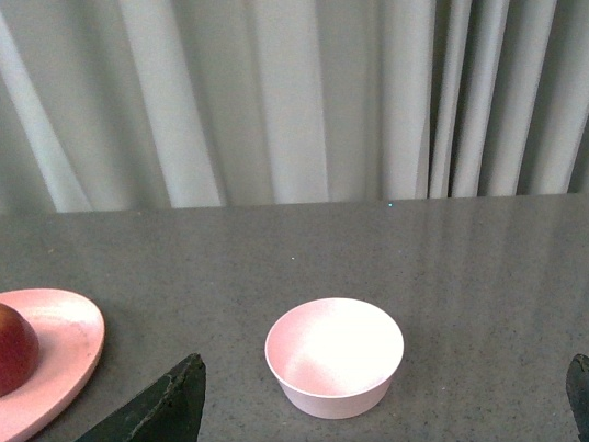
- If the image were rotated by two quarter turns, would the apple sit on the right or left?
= right
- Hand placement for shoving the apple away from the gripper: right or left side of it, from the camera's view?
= right
